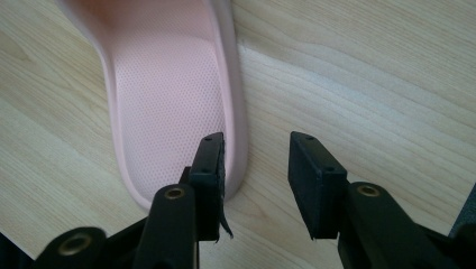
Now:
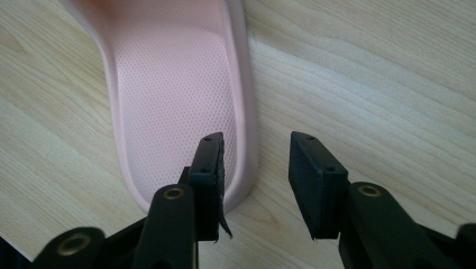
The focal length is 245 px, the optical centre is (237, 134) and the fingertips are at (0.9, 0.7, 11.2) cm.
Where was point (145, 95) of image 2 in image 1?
[141, 98]
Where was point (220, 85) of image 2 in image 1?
[211, 88]
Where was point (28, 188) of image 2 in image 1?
[31, 188]
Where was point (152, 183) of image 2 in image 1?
[149, 182]
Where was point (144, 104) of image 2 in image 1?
[140, 106]
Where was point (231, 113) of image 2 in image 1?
[221, 114]
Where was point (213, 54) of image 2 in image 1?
[204, 59]
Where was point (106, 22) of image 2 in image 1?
[105, 31]
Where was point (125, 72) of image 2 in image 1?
[123, 76]
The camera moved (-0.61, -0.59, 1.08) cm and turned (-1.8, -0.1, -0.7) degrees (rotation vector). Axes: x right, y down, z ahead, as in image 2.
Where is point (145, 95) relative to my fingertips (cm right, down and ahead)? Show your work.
In image 1: (141, 98)
Lens distortion: small
Without the rotation = (141, 98) rotated by (1.8, 0.1, 0.7) degrees = (141, 89)
Disparity in y = 89 − 95 = -6 px, too small to triangulate
Estimated depth ≈ 14.5 cm
Right of the camera = (x − centre x) × depth / focal length = (145 − 237) × 14.5 / 245 = -5.4 cm
Down from the camera = (y − centre y) × depth / focal length = (95 − 134) × 14.5 / 245 = -2.3 cm
From the fingertips = (right, down, depth) − fingertips = (-5.4, -2.3, 14.5) − (0.9, 0.7, 11.2) = (-6.3, -3.0, 3.3) cm
Between the fingers? no
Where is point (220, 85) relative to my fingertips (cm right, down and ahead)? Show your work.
In image 1: (211, 88)
Lens distortion: small
Without the rotation = (211, 88) rotated by (1.8, 0.1, 0.7) degrees = (212, 80)
Disparity in x = 212 − 220 = -8 px, too small to triangulate
Estimated depth ≈ 14.2 cm
Right of the camera = (x − centre x) × depth / focal length = (220 − 237) × 14.2 / 245 = -1.0 cm
Down from the camera = (y − centre y) × depth / focal length = (85 − 134) × 14.2 / 245 = -2.8 cm
From the fingertips = (right, down, depth) − fingertips = (-1.0, -2.8, 14.2) − (0.9, 0.7, 11.2) = (-1.9, -3.5, 3.0) cm
Between the fingers? no
